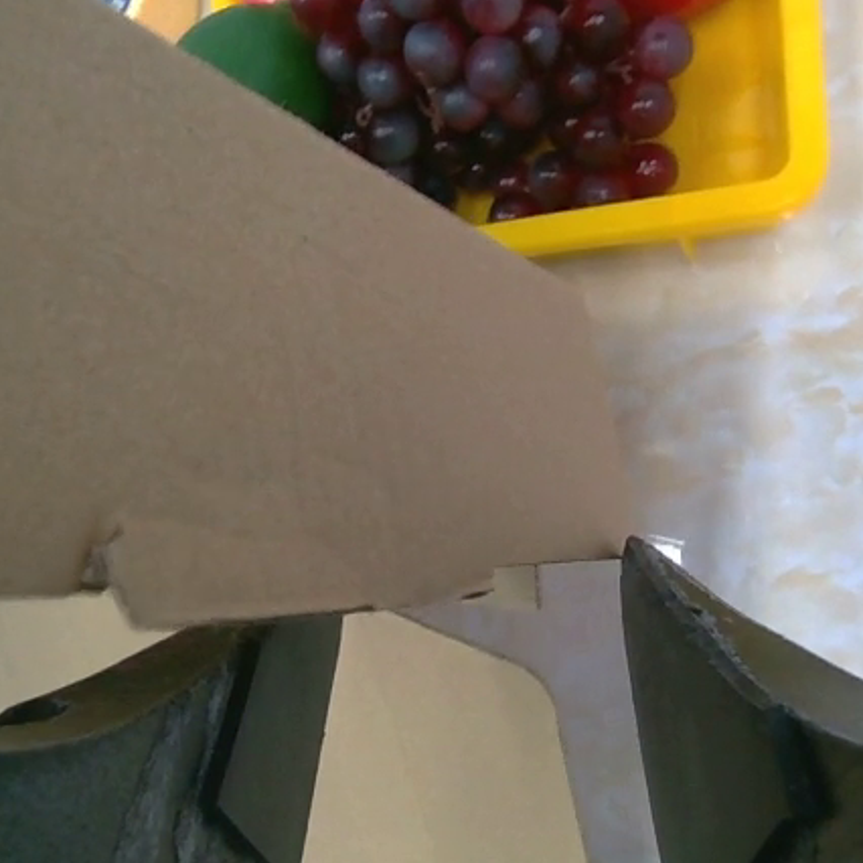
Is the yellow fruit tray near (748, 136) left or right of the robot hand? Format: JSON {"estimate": "right"}
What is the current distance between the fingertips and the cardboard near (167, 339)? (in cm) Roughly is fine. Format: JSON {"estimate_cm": 8}
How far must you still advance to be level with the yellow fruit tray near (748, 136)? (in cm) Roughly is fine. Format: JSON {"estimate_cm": 22}
